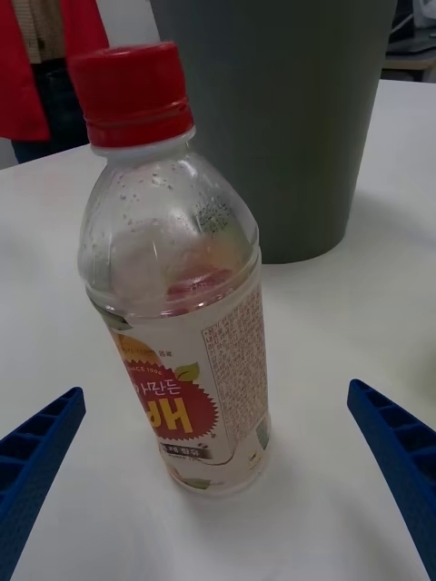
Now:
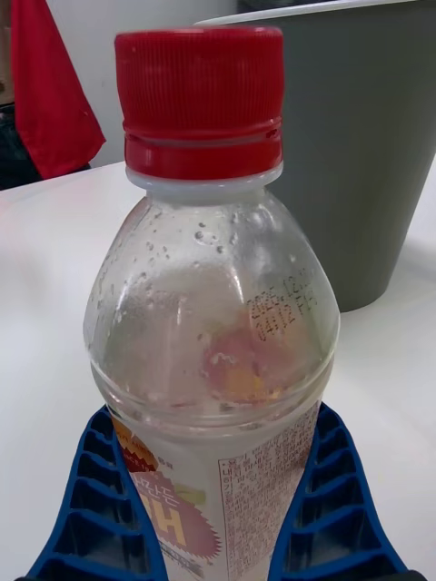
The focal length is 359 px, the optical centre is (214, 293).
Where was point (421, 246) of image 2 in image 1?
[379, 199]
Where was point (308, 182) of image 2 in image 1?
[256, 137]
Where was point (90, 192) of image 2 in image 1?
[68, 171]
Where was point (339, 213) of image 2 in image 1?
[287, 165]
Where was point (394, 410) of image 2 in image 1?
[342, 335]
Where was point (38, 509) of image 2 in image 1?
hidden
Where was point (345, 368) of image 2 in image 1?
[302, 305]
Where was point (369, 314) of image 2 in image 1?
[326, 260]
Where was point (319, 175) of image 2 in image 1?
[265, 130]
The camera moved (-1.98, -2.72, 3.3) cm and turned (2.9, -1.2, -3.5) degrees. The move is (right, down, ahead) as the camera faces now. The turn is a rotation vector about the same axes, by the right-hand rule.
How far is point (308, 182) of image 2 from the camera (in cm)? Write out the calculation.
In image 1: (256, 137)
Lens distortion: small
Without the rotation = (256, 137) rotated by (-2.9, 1.2, 3.5) degrees = (271, 161)
Shift in x = 271 - 308 = -37 px
Pixels from centre = 271 - 214 = 57 px
Depth = (focal length × move right - pixels from centre × move ahead) / shift = (359 × (-1.98) - 57 × 3.3) / (-37) = (-710.82 - 188.1) / (-37) = -898.92 / (-37) = 24.3 cm
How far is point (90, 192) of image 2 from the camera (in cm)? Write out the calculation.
In image 1: (68, 171)
Lens distortion: small
Without the rotation = (68, 171) rotated by (-2.9, 1.2, 3.5) degrees = (86, 184)
Shift in y = 184 - 192 = -8 px, too small to triangulate
Depth ≈ 67.0 cm
